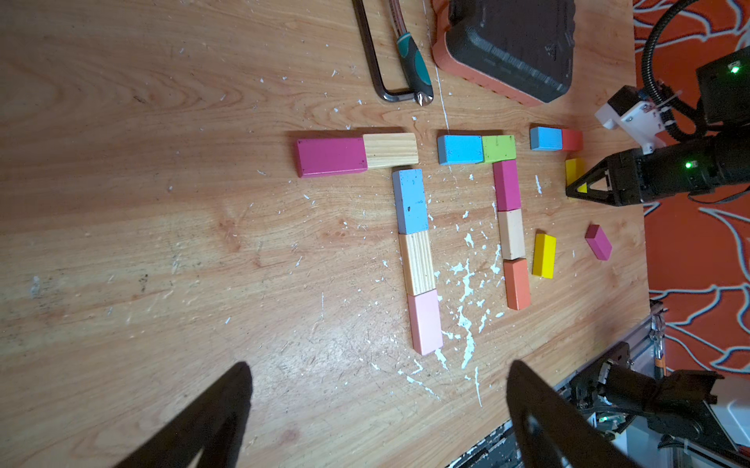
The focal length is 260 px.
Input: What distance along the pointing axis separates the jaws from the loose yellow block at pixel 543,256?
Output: Something like 25.2 centimeters.
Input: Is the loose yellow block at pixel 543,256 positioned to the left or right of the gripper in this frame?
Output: I'm going with right.
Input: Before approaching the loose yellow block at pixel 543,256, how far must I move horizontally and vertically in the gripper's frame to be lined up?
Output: It's 23.4 centimeters to the right and 11.6 centimeters down in the gripper's frame.
